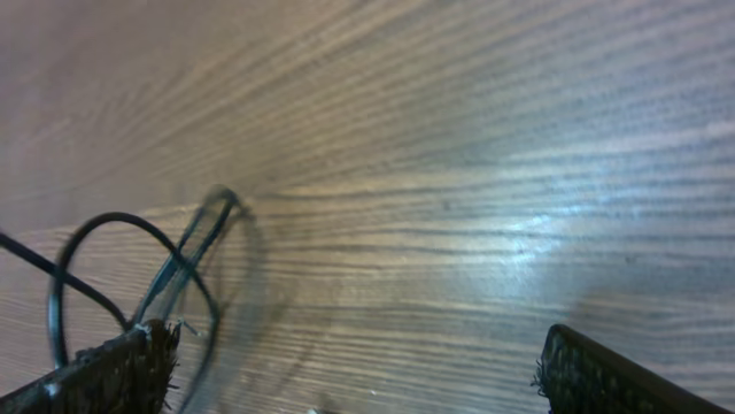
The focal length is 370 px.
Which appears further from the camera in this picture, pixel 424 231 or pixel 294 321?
pixel 294 321

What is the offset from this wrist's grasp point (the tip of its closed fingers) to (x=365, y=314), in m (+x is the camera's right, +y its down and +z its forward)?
(0.001, 0.025, 0.111)

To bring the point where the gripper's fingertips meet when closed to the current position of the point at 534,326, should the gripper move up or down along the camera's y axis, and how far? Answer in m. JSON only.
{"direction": "down", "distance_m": 0.019}

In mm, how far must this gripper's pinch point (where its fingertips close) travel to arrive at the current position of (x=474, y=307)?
101

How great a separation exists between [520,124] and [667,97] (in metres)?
0.058

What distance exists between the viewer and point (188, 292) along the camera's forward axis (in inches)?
10.83

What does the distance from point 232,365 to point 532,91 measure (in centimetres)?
24.2

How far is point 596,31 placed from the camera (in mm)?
172

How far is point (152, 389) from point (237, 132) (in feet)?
0.724

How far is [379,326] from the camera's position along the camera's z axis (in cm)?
20.1

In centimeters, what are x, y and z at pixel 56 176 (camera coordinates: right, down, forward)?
(-33.4, -3.1, 40.0)

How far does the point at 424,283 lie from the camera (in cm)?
19.3

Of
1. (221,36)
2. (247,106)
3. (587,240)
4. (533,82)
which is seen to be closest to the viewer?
(587,240)

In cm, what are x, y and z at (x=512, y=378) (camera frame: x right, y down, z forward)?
(6.7, 7.8, 16.7)

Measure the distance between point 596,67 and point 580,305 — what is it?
4.24 inches

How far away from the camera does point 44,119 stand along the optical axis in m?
0.435

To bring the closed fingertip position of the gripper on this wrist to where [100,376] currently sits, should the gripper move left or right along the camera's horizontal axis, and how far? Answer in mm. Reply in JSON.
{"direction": "left", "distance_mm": 47}

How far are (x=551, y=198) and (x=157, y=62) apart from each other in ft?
1.142

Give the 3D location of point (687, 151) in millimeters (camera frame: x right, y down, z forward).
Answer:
(131, -22, 150)

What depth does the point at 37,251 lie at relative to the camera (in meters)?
0.395

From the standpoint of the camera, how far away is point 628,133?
0.160 metres

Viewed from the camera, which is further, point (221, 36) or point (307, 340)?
point (221, 36)

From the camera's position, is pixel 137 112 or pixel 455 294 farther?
pixel 137 112

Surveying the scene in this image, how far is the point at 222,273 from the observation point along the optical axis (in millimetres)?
261

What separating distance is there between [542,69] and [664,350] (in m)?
0.131

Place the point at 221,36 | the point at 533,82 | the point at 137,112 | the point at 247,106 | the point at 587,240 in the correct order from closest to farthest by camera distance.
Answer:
the point at 587,240 → the point at 533,82 → the point at 247,106 → the point at 221,36 → the point at 137,112

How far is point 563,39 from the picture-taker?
0.178 m
